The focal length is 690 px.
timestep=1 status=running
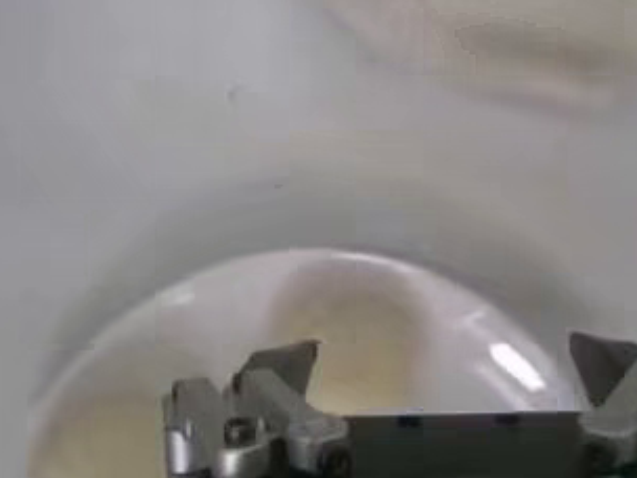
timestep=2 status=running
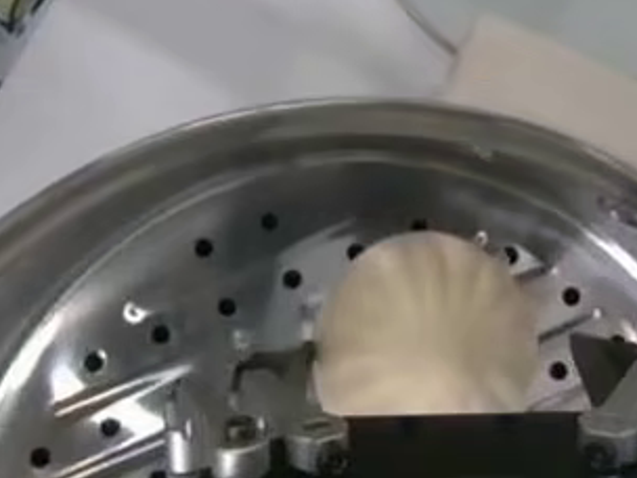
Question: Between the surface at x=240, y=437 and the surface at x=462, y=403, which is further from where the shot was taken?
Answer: The surface at x=462, y=403, it's more distant.

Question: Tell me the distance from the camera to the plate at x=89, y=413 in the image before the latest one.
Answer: About 14.5 in.

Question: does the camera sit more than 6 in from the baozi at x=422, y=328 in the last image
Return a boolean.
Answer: true

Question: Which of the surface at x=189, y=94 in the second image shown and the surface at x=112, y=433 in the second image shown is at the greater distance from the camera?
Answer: The surface at x=189, y=94 in the second image shown, I'd say.

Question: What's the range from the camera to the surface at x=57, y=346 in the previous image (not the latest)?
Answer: Looks like 15.5 in.

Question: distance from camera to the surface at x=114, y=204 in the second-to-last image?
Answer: Somewhere near 15.8 in.

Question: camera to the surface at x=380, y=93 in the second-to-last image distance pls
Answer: About 15.8 in from the camera.

